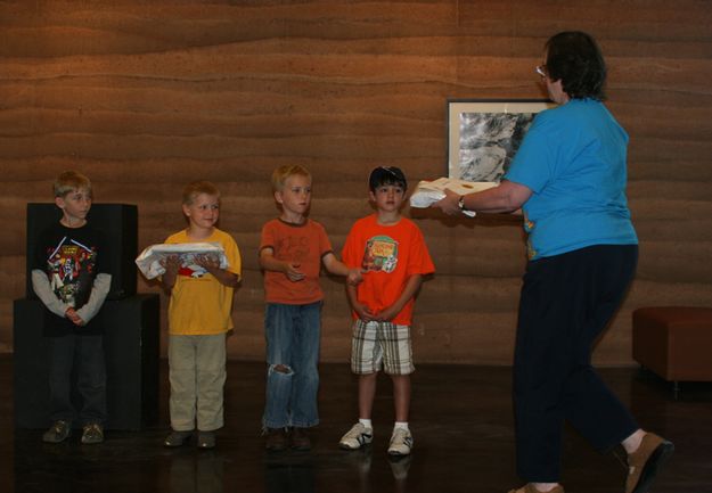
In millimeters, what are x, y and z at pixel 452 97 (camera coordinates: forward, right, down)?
(6719, 735, -1133)

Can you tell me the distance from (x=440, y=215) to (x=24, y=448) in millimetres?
3593

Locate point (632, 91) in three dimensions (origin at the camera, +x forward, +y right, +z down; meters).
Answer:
(6.66, 2.08, -1.17)

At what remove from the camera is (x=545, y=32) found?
21.9 feet

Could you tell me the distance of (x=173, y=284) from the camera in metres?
4.32

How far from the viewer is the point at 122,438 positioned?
14.7ft

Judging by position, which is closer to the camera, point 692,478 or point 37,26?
point 692,478

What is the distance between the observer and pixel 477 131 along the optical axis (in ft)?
21.9

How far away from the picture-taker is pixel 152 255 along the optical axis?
13.6 ft

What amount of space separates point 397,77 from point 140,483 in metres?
3.97

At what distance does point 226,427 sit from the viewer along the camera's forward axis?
187 inches

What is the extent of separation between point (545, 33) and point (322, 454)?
154 inches

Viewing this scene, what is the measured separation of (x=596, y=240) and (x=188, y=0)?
185 inches

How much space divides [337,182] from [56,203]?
271cm

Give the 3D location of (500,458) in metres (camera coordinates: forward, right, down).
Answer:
(4.22, 0.69, 1.01)

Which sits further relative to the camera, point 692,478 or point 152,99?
point 152,99

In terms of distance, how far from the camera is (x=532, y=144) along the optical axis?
125 inches

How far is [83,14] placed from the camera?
693 cm

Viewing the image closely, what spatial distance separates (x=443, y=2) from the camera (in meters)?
6.69

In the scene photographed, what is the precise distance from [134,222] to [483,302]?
9.83 feet
